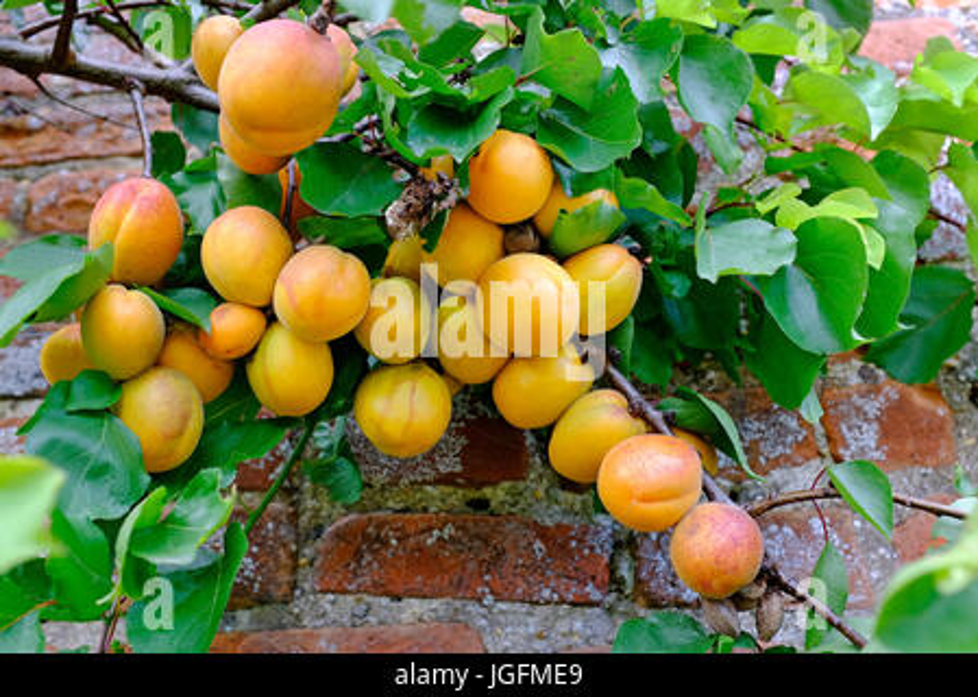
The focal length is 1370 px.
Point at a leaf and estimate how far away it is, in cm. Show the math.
Location: (188, 604)
Edges: (140, 652), (247, 541)
Size in the image = sqrt((247 - 140)**2 + (652 - 541)**2) = 154 px
Real size ~ 8.3 cm
Distance from the camera = focal length * real size / size in the image = 1370 * 8.3 / 154 = 73.8 cm
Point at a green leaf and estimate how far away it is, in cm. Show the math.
Location: (820, 286)
Edges: (807, 349), (835, 218)
Size in the image = sqrt((835 - 807)**2 + (349 - 218)**2) = 134 px
Real size ~ 7.6 cm
Distance from the camera = focal length * real size / size in the image = 1370 * 7.6 / 134 = 77.7 cm
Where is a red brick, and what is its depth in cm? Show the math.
Location: (465, 558)
Edges: (319, 554), (608, 563)
Size in the image = sqrt((608 - 319)**2 + (563 - 554)**2) = 289 px
Real size ~ 19.3 cm
Distance from the camera = focal length * real size / size in the image = 1370 * 19.3 / 289 = 91.5 cm
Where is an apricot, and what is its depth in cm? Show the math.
Location: (279, 86)
Edges: (269, 153), (290, 20)
Size in the image = sqrt((290 - 269)**2 + (153 - 20)**2) = 135 px
Real size ~ 6.7 cm
Distance from the camera = focal length * real size / size in the image = 1370 * 6.7 / 135 = 68.0 cm
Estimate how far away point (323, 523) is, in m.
0.940
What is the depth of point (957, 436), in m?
0.980
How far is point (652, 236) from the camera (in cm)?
85.0
